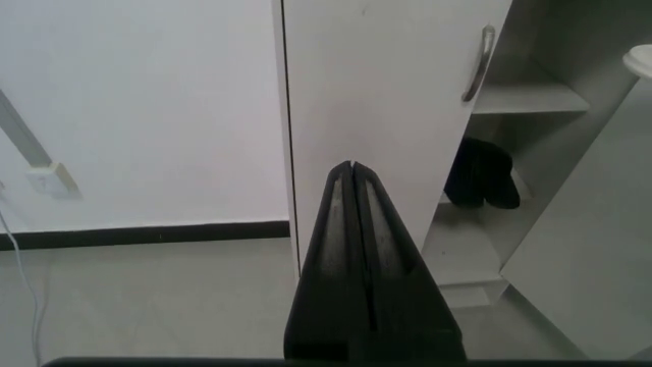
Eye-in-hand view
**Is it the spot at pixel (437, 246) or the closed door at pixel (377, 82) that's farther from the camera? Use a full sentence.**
Between the spot at pixel (437, 246) and the closed door at pixel (377, 82), the object deeper in the scene is the spot at pixel (437, 246).

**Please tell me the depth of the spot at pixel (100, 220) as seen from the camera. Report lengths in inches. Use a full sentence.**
The distance from the camera to the spot at pixel (100, 220) is 35.5 in.

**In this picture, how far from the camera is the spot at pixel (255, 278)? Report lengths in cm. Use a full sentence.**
In this image, the depth of the spot at pixel (255, 278) is roughly 91.2 cm.

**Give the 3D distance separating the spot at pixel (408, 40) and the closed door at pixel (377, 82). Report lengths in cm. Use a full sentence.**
The segment joining the spot at pixel (408, 40) and the closed door at pixel (377, 82) has a length of 5.4 cm.

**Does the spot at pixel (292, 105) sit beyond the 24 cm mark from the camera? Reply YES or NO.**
YES

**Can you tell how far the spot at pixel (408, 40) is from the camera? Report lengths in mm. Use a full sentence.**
The spot at pixel (408, 40) has a depth from the camera of 354 mm.

